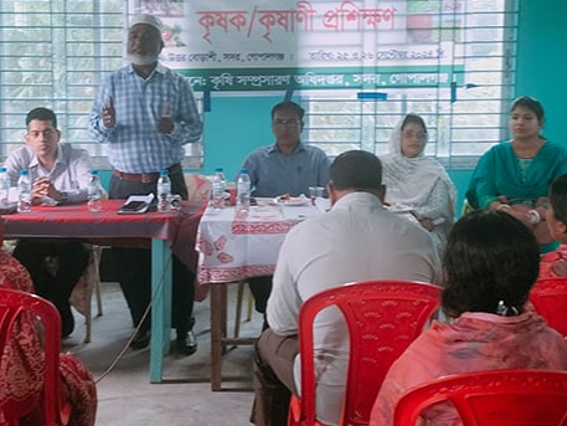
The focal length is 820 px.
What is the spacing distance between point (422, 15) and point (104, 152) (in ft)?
7.53

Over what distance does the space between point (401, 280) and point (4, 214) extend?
2.07 meters

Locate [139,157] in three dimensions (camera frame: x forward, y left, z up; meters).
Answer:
(4.57, 0.81, 0.31)

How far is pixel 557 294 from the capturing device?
2.43 metres

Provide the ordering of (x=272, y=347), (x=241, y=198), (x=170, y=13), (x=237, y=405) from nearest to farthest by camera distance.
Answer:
1. (x=272, y=347)
2. (x=237, y=405)
3. (x=241, y=198)
4. (x=170, y=13)

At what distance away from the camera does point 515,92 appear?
222 inches

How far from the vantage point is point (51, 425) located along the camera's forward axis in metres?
2.30

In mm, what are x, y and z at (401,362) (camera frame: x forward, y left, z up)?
(1759, -241, -307)

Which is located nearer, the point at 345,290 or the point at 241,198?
the point at 345,290

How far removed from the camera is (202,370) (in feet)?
13.0

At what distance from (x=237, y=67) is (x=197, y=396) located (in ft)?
8.25

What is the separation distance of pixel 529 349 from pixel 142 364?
8.60ft

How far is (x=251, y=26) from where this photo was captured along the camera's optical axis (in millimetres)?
5372

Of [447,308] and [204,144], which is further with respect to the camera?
[204,144]

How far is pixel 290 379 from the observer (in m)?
2.59

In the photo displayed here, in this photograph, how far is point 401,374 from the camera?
5.69 feet

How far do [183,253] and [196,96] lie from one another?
1776 mm

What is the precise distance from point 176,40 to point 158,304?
2232mm

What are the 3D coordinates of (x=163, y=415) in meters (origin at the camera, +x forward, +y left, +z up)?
(3.42, 0.50, -0.83)

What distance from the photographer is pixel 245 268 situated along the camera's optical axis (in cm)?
361

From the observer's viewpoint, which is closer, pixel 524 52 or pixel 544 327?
pixel 544 327

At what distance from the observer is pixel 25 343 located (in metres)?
2.21

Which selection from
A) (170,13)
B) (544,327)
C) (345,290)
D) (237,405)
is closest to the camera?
(544,327)
